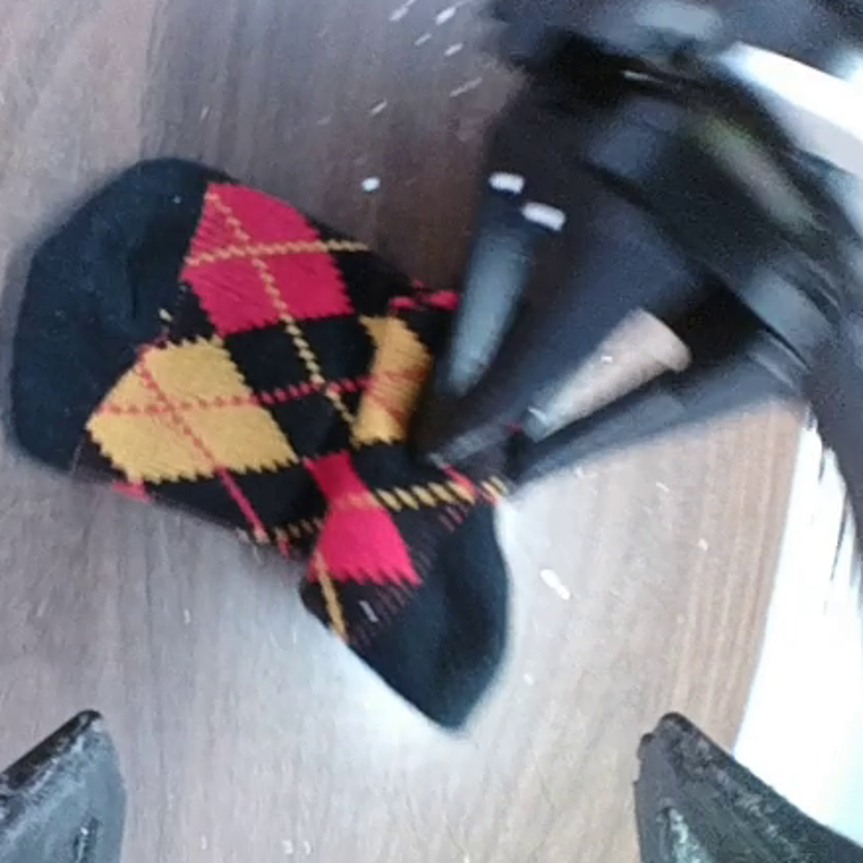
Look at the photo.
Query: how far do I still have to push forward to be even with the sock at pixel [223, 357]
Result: 7.4 cm
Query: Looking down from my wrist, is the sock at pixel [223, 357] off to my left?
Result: yes
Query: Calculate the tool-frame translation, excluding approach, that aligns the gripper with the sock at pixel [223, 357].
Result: left: 3.5 cm, then up: 3.9 cm
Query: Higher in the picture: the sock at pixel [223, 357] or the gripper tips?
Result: the sock at pixel [223, 357]
